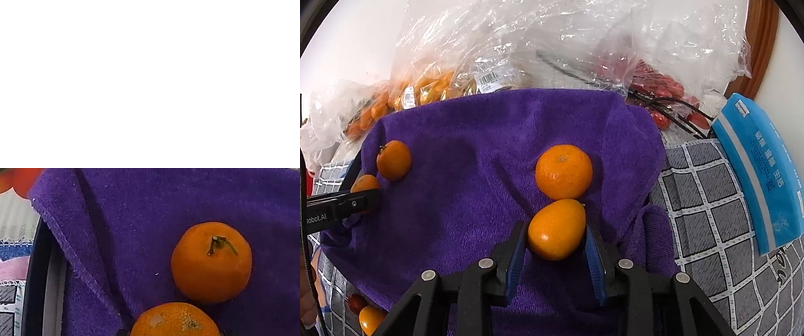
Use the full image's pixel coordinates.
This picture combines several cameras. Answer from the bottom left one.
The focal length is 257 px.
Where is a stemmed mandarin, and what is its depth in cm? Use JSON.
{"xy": [211, 261], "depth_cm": 11.8}
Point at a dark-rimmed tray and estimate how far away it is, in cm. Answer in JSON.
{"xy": [34, 315], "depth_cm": 10.1}
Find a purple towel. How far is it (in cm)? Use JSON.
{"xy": [262, 216], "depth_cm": 17.9}
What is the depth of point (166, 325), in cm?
10.0
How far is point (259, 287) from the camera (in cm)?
15.5
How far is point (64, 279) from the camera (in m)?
0.125
